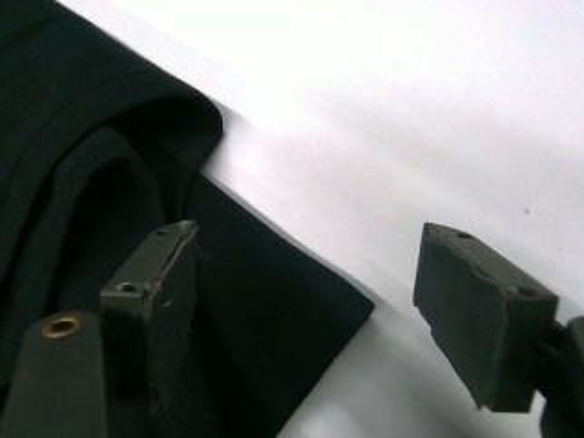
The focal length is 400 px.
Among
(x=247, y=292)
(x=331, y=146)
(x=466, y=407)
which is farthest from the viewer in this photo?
(x=331, y=146)

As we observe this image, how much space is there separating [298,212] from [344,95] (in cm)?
5.1

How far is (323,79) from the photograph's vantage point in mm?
159

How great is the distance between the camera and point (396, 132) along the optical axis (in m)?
0.14

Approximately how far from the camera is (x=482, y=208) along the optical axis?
0.411 feet

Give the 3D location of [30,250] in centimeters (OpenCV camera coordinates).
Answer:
(-8.8, 1.1, 12.7)

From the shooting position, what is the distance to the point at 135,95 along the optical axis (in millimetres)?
136

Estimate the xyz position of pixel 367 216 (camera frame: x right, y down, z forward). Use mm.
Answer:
(25, -1, 132)

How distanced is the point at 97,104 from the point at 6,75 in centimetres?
5.4

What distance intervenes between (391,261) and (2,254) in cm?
13.1

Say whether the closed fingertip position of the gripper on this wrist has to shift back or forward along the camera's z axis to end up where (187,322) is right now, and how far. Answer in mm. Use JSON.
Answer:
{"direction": "back", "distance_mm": 26}

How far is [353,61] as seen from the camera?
0.527 ft

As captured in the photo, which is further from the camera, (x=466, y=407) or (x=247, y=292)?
(x=247, y=292)

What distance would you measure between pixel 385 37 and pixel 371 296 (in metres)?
0.11

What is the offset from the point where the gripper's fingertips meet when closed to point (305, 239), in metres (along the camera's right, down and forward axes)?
(0.002, 0.000, 0.020)

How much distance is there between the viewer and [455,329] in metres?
0.08

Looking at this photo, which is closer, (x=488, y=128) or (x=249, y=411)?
(x=249, y=411)

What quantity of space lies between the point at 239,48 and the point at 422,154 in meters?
0.10

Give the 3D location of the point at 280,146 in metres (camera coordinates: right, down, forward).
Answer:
(-0.005, -0.027, 0.150)

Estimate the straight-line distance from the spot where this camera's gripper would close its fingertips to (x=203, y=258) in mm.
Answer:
30

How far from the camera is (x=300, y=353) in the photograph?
11.5 centimetres

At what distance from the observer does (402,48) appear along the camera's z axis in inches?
6.24

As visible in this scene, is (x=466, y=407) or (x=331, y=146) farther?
(x=331, y=146)

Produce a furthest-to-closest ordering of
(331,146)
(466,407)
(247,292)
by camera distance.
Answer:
(331,146) > (247,292) > (466,407)

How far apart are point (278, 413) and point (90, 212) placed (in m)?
0.09

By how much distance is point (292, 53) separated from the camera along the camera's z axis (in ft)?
0.55

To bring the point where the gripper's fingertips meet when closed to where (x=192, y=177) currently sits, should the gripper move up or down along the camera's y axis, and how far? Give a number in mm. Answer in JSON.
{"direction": "up", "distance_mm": 22}
